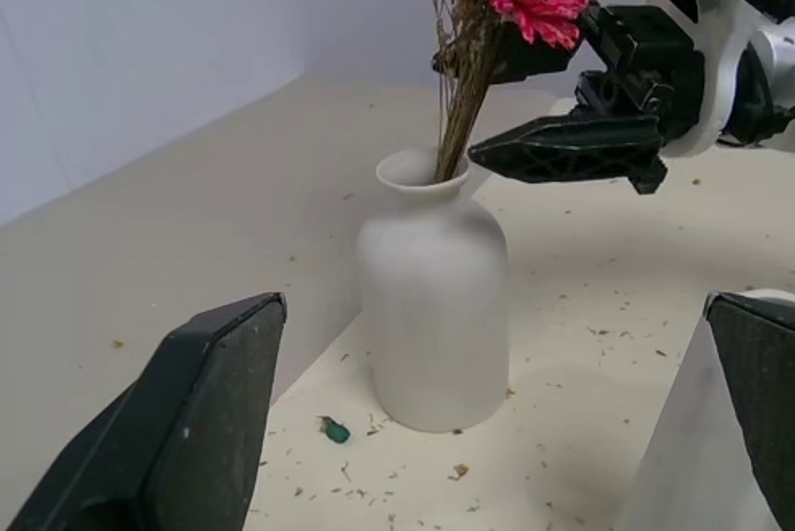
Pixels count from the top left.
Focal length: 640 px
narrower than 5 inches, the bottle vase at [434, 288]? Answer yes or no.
yes
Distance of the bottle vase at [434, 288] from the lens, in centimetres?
The camera is 29.6 centimetres from the bottle vase at [434, 288].
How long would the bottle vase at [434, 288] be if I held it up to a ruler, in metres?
It comes to about 0.151 metres.
